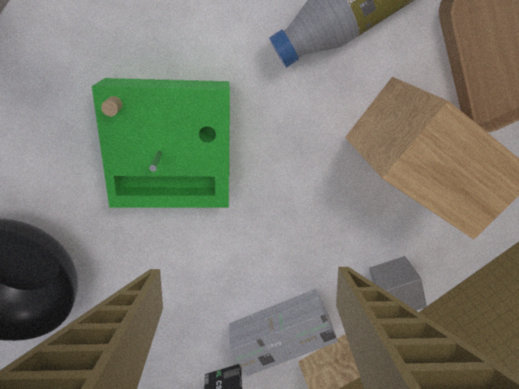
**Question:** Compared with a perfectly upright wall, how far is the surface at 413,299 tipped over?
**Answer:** 90°

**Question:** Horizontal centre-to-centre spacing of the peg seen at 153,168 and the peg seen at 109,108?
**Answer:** 6 cm

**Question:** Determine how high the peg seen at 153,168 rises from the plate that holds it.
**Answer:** 4 cm

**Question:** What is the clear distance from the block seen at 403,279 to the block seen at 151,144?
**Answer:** 21 cm

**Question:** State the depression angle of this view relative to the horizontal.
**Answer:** 63°

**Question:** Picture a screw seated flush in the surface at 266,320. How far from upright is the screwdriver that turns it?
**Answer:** 90°

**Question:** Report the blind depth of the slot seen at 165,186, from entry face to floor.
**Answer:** 2 cm

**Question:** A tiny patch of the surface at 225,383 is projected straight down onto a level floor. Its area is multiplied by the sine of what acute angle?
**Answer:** 0°

